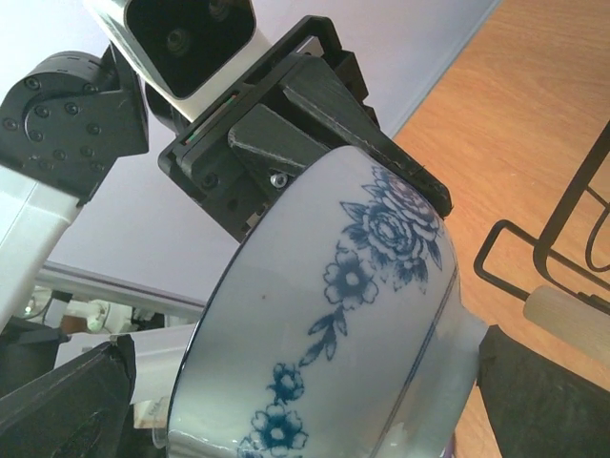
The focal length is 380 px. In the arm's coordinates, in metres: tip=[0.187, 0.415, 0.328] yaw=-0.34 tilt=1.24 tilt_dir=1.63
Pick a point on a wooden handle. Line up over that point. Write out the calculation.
Wooden handle: pixel (583, 326)
Where the gripper would land: (304, 359)
Offset right in the image ~ 0.037 m
Offset up in the image ~ 0.026 m
Image right, in the arm's axes = (cos(yaw), sin(yaw)) = (cos(-0.34), sin(-0.34)) = (0.943, -0.333)
Image up, in the arm's axes = (-sin(yaw), cos(yaw)) = (0.333, 0.943)
Move = offset right * image right + offset up * image up = 0.037 * (0.943, -0.333) + 0.026 * (0.333, 0.943) = (0.044, 0.012) m
Goal = tip + move = (0.187, 0.415) + (0.044, 0.012) = (0.231, 0.427) m
Length of the move = sqrt(0.044**2 + 0.012**2) = 0.046 m
Lined up before moving (within 0.02 m)? 0.046 >= 0.02, so no
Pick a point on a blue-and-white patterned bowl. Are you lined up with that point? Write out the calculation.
Blue-and-white patterned bowl: pixel (334, 347)
Where the gripper would land: (304, 359)
Offset right in the image ~ 0.022 m
Offset up in the image ~ -0.004 m
Image right, in the arm's axes = (cos(yaw), sin(yaw)) = (cos(-0.34), sin(-0.34)) = (0.943, -0.333)
Image up, in the arm's axes = (-sin(yaw), cos(yaw)) = (0.333, 0.943)
Move = offset right * image right + offset up * image up = 0.022 * (0.943, -0.333) + (-0.004) * (0.333, 0.943) = (0.019, -0.011) m
Goal = tip + move = (0.187, 0.415) + (0.019, -0.011) = (0.206, 0.404) m
Length of the move = sqrt(0.019**2 + (-0.011)**2) = 0.022 m
Lined up (within 0.02 m)? 0.022 >= 0.02, so no
